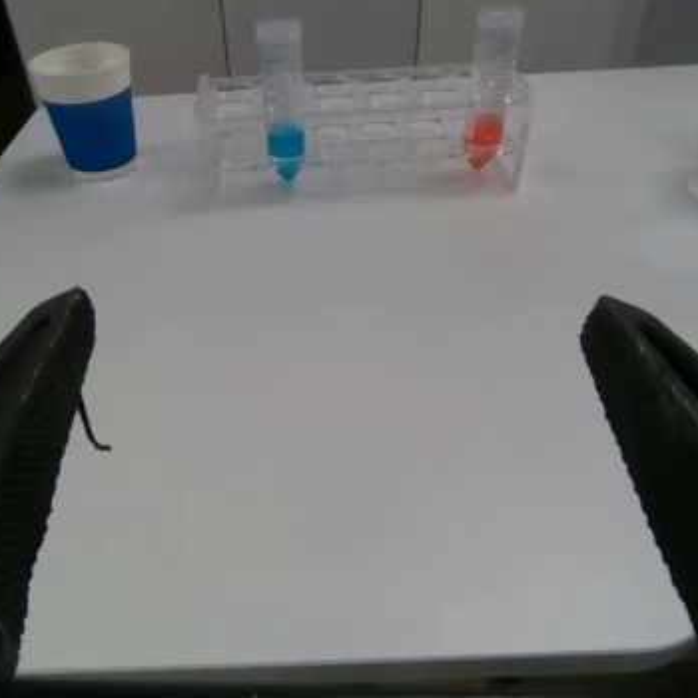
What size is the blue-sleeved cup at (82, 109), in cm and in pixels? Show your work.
Actual size: about 10.6 cm
Edge pixels: (77, 45), (88, 178)
Apparent size = sqrt((88 - 77)^2 + (178 - 45)^2) = 133 px
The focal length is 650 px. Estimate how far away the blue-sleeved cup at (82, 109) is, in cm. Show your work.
Distance = focal length * actual size / apparent size = 650 * 10.6 / 133 = 51.8 cm
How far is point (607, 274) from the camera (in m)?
0.40
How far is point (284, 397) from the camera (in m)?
0.34
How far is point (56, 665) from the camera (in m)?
0.24
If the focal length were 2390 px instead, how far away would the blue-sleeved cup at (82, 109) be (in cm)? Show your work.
Distance = focal length * actual size / apparent size = 2390 * 10.6 / 133 = 190.5 cm
